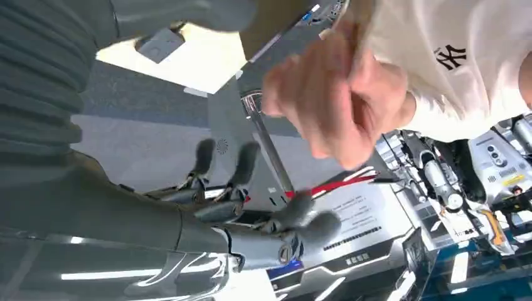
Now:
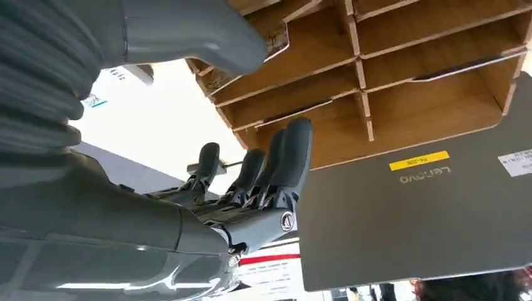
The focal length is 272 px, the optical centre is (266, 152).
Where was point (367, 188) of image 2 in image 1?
out of view
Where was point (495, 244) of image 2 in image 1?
out of view
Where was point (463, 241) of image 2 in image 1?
out of view
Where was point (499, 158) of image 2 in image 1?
out of view
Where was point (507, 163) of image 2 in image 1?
out of view
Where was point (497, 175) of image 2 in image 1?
out of view
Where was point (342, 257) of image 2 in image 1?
out of view
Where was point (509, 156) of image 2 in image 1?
out of view
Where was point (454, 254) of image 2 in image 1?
out of view
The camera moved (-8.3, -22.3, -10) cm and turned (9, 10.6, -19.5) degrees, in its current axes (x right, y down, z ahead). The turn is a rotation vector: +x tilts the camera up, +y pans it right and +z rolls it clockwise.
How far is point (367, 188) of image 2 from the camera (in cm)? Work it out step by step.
In image 1: out of view, so can't triangulate
Estimated depth ≈ 38.2 cm
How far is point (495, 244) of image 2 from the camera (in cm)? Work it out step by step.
In image 1: out of view, so can't triangulate
Estimated depth ≈ 28.8 cm
